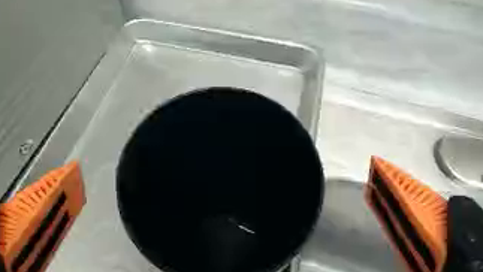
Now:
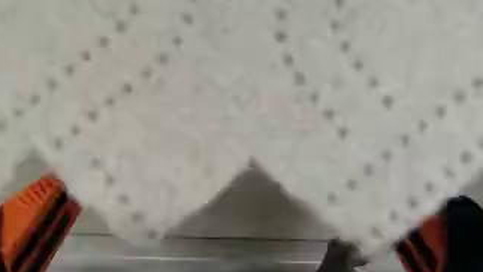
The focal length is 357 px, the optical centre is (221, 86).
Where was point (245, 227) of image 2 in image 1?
out of view
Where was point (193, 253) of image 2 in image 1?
out of view
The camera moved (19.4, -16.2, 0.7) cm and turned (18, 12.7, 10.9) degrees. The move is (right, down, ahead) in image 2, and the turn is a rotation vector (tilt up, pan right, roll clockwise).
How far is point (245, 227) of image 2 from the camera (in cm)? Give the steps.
Same point in image 1: out of view, so can't triangulate
Depth by eye ≈ 37.1 cm
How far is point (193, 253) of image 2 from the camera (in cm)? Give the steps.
Same point in image 1: out of view, so can't triangulate
Depth by eye ≈ 37.1 cm
